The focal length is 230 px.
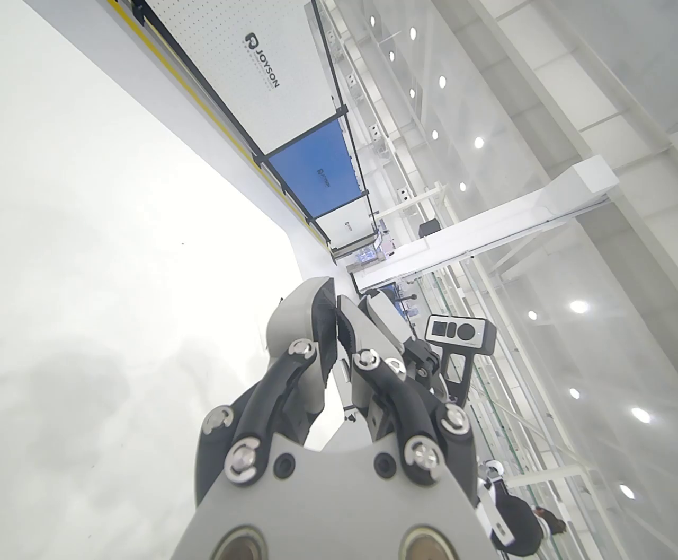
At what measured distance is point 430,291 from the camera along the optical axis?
4.505 meters

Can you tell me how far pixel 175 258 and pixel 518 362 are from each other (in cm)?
530.6

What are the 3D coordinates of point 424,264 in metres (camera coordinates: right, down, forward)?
(1.317, -0.322, 3.425)

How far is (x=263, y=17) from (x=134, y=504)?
1921 millimetres

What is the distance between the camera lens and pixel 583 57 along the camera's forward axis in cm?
272.9

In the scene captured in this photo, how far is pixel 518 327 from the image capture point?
4118 millimetres

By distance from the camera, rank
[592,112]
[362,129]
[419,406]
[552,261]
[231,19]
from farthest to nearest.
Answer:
[362,129] > [552,261] > [592,112] > [231,19] > [419,406]

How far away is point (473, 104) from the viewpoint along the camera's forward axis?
357.5 cm

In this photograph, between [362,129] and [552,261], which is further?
[362,129]

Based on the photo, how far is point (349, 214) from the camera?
2731 mm

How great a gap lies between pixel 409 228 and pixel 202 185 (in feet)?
14.734

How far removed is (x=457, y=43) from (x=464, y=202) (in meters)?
2.267

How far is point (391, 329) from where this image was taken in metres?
0.185

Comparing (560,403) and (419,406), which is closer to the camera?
(419,406)

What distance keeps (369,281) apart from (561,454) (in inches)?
160.26

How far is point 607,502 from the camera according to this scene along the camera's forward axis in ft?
10.942

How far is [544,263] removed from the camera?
3.406 meters

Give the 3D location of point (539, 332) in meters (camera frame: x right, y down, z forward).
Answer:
(3.266, 0.725, 3.759)

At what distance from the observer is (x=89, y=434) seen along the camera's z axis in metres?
0.169

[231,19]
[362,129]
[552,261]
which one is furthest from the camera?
[362,129]

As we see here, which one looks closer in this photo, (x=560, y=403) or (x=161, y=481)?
(x=161, y=481)

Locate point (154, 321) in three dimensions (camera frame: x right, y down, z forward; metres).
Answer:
(-0.183, 0.036, 0.241)

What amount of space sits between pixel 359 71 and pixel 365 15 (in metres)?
0.830
